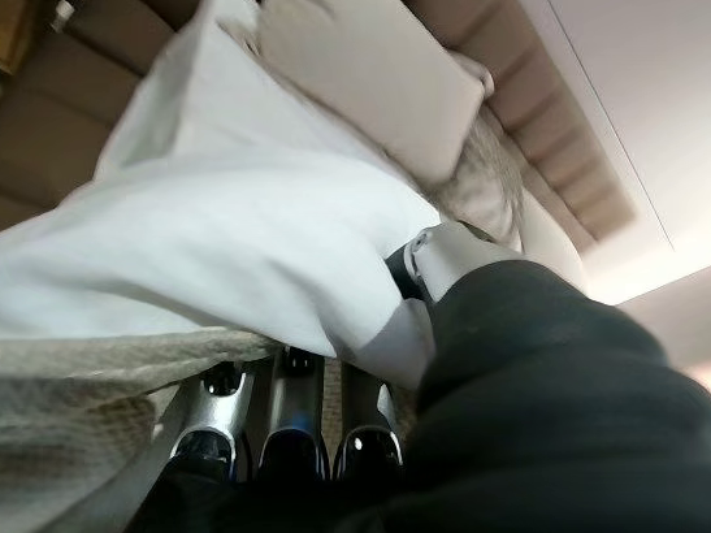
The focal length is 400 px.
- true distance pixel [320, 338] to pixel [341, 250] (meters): 0.022
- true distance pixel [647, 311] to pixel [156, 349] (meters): 3.219
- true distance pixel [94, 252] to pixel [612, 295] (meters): 3.071
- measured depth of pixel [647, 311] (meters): 2.664
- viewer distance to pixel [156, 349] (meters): 0.083
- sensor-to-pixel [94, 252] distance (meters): 0.074
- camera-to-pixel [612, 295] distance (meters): 2.638
